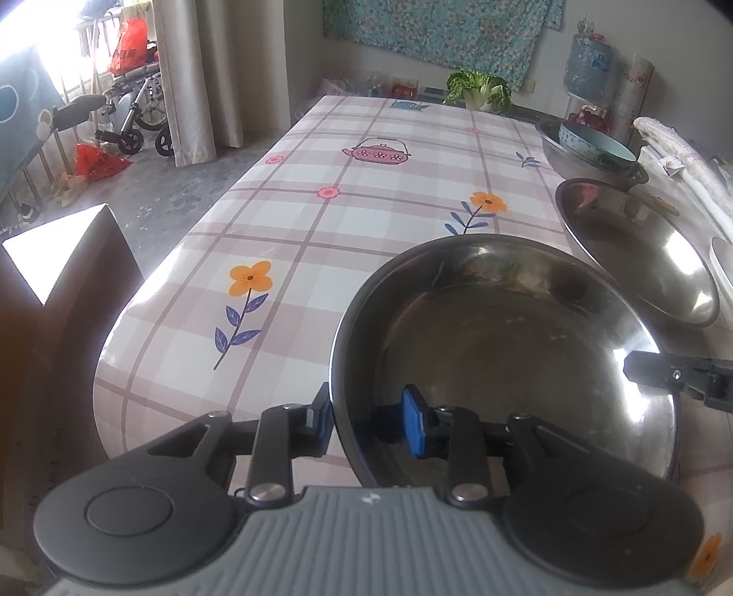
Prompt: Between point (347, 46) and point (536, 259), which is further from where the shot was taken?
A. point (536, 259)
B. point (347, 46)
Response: B

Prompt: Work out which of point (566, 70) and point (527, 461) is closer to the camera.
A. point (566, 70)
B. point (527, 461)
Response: B

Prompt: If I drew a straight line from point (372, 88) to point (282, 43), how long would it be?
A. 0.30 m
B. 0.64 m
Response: B

